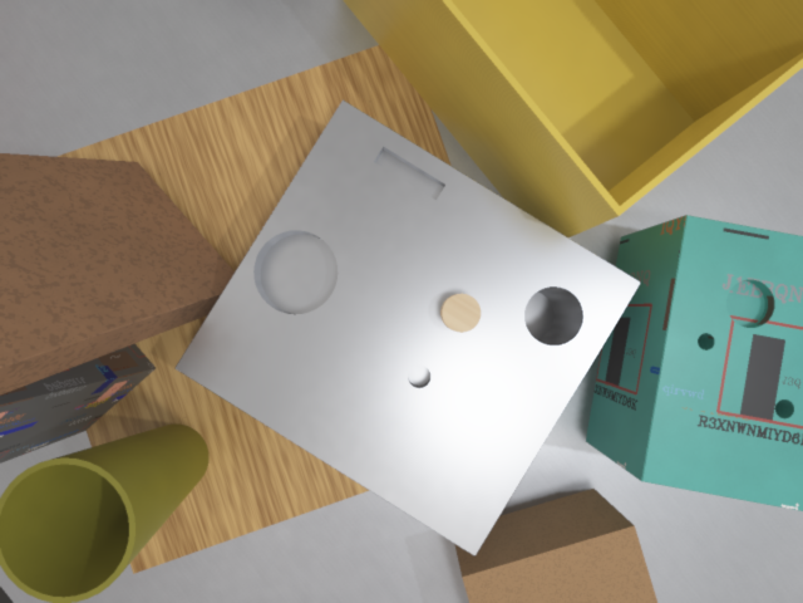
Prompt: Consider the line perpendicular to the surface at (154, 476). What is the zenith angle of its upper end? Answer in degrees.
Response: 84 degrees

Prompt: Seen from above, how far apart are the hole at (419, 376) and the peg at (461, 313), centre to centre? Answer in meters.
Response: 0.045 meters

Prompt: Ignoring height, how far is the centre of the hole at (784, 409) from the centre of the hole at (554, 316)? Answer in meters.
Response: 0.131 meters

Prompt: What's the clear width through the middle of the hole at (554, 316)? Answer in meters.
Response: 0.036 meters

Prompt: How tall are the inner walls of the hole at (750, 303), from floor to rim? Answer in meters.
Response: 0.006 meters

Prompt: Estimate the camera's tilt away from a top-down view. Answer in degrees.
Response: 1 degree

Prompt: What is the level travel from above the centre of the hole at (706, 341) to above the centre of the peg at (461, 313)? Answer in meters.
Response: 0.136 meters

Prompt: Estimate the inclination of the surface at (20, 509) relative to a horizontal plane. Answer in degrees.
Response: 84 degrees

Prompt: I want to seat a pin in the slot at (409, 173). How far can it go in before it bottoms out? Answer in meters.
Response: 0.006 meters

